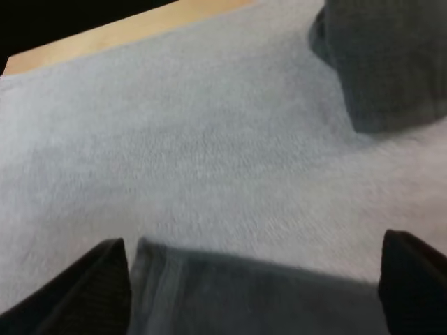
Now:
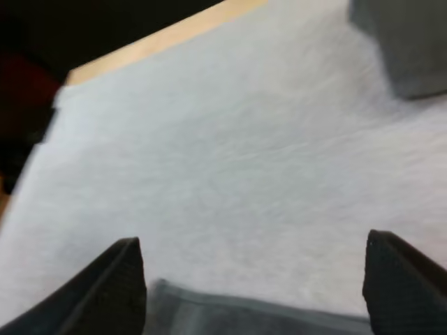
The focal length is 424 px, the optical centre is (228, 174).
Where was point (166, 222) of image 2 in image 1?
[134, 234]
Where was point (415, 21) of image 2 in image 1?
[376, 67]
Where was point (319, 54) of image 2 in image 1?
[281, 75]
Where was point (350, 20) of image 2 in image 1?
[311, 48]
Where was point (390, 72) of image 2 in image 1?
[351, 108]
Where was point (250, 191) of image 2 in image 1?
[220, 208]
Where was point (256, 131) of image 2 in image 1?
[222, 147]
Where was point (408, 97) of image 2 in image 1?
[366, 128]
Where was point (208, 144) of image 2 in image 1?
[173, 157]
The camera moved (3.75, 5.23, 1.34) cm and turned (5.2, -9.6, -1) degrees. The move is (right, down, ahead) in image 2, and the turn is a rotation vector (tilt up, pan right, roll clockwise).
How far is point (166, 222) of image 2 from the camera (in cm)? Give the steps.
Match in image 1: (134, 234)
Lens distortion: small
Corrected for the turn = (134, 234) rotated by (-5.2, 9.6, 1) degrees = (204, 271)
Parallax in y = 271 - 222 = 49 px
Pixels from centre = 271 - 174 = 97 px
Depth = (focal length · move down - pixels from centre · move ahead) / parallax = (424 · 5.23 - 97 · 1.34) / 49 = (2217.52 - 129.98) / 49 = 2087.54 / 49 = 42.6 cm
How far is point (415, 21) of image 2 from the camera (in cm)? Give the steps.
Match in image 1: (376, 67)
Lens distortion: small
Corrected for the turn = (376, 67) rotated by (-5.2, 9.6, 1) degrees = (459, 104)
Parallax in y = 104 - 21 = 83 px
Pixels from centre = 104 - 174 = -70 px
Depth = (focal length · move down - pixels from centre · move ahead) / parallax = (424 · 5.23 - (-70) · 1.34) / 83 = (2217.52 - (-93.8)) / 83 = 2311.32 / 83 = 27.8 cm
